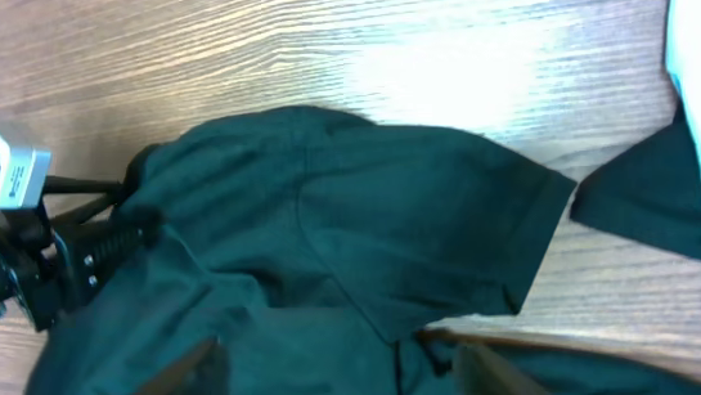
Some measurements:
Tell me the distance from the camera to the surface at column 678, row 196. No need to be exact. Answer: 24 centimetres
Distance from the wooden table near column 319, row 43 to the surface at column 68, row 8? No need to be exact. Answer: 23 centimetres
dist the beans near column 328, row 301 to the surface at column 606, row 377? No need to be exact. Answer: I don't see any beans in this image.
